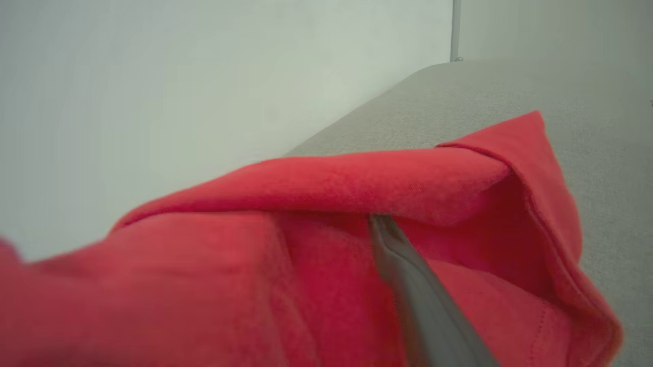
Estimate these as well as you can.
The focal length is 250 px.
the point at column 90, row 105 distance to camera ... 26 centimetres.
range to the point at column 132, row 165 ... 31 centimetres.
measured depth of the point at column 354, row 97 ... 53 centimetres.
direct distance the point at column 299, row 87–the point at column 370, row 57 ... 20 centimetres.
